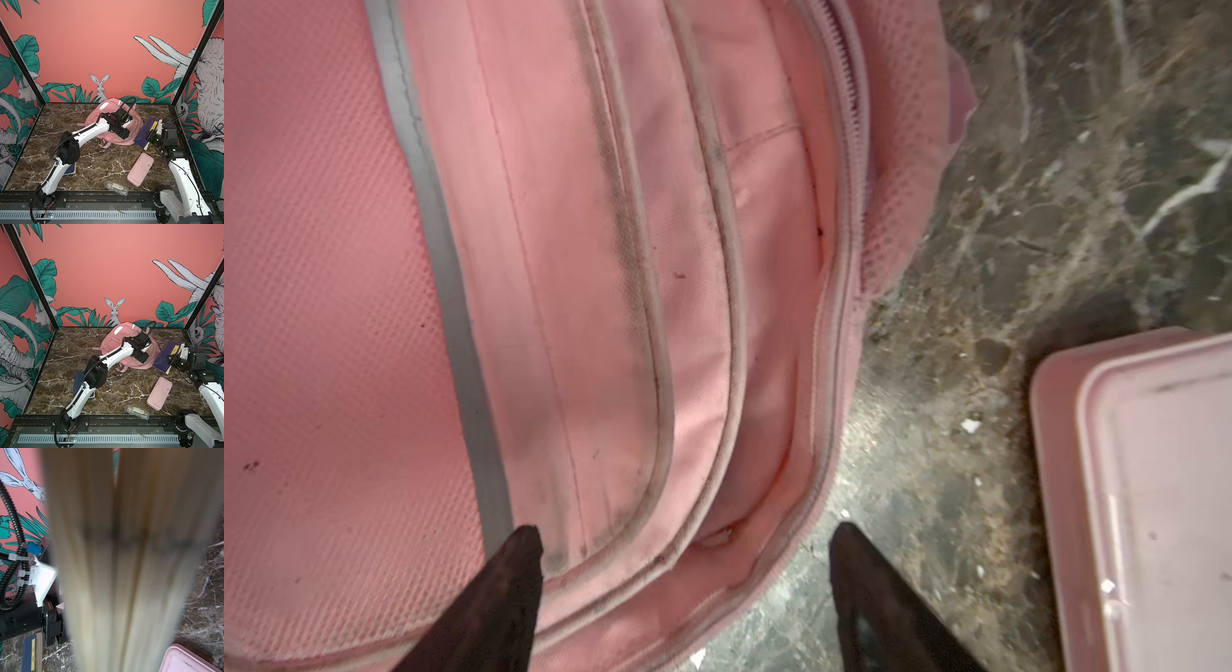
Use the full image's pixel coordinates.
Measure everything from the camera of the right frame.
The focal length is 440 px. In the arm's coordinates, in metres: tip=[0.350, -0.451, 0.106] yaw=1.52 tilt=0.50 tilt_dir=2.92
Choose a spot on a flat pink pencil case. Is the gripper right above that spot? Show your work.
Flat pink pencil case: pixel (1168, 514)
Going straight down, the gripper lands at: (666, 487)
Error right in the image ≈ 0.200 m
Error up in the image ≈ -0.029 m
Image right, in the arm's axes = (cos(yaw), sin(yaw)) = (cos(1.52), sin(1.52)) = (0.051, 0.999)
Image up, in the arm's axes = (-sin(yaw), cos(yaw)) = (-0.999, 0.051)
Move = error right × image right + error up × image up = 0.200 × (0.051, 0.999) + (-0.029) × (-0.999, 0.051) = (0.039, 0.198) m
New position = tip + move = (0.350, -0.451) + (0.039, 0.198) = (0.389, -0.253) m
Distance to move = √(0.039² + 0.198²) = 0.202 m
Lined up (within 0.02 m)? 0.202 ≥ 0.02, so no
